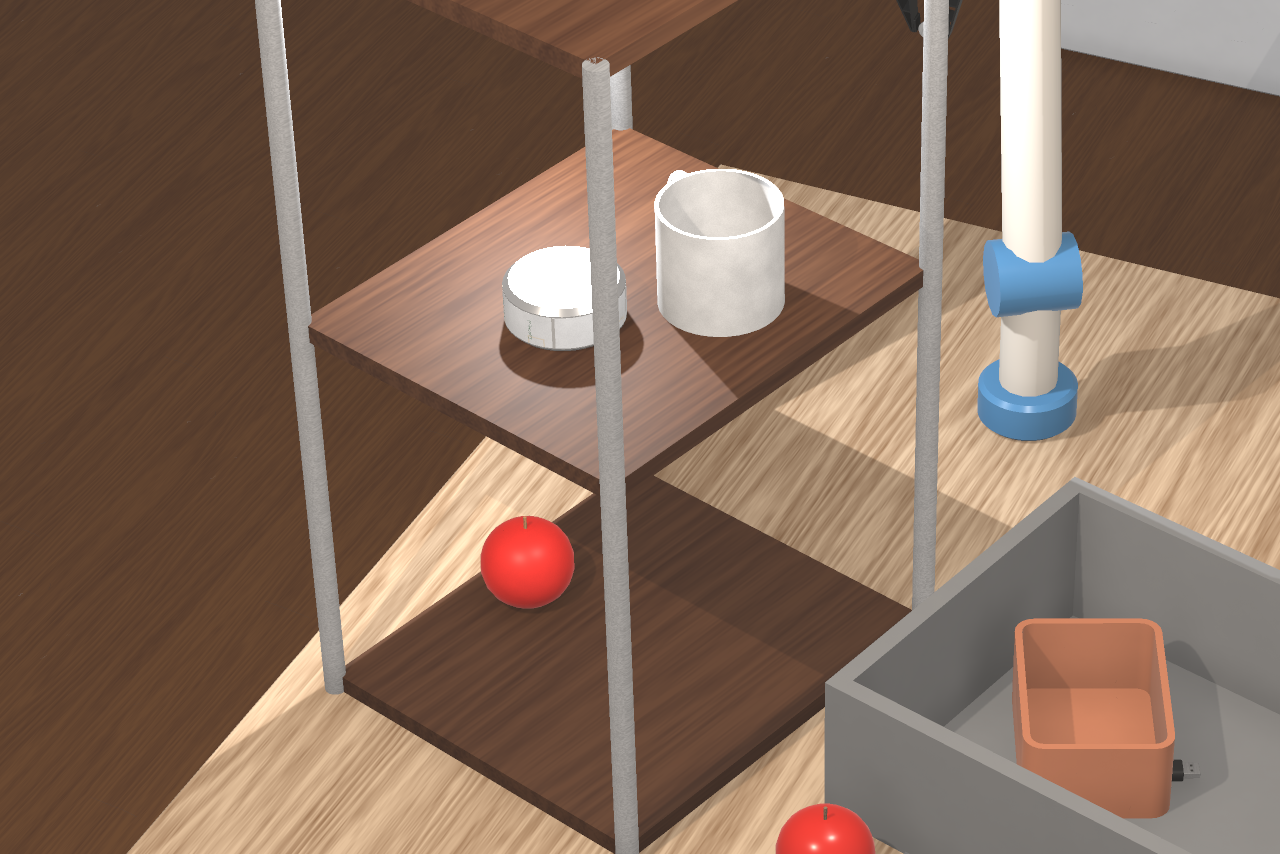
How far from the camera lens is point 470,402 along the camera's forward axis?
8.255 ft

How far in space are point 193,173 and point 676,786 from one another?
2.04 metres

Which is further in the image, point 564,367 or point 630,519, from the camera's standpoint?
point 630,519

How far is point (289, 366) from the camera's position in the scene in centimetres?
422.4

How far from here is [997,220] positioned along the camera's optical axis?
14.510ft

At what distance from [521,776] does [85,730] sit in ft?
3.75

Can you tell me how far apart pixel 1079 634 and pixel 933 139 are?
0.41 m

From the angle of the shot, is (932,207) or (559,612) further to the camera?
(559,612)

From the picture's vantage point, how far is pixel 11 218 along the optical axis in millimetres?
4485

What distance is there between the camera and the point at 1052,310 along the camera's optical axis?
9.721 feet

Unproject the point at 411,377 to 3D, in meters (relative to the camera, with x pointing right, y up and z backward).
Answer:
(-0.155, 0.034, -2.541)

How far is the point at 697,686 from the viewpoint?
276.3 cm

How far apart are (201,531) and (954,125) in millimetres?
1151

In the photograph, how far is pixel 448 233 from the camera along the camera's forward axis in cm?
268.2

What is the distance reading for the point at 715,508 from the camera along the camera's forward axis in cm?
293.5

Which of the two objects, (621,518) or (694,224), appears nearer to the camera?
(621,518)

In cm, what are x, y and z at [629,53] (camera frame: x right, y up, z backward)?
(-0.6, 22.6, -227.0)
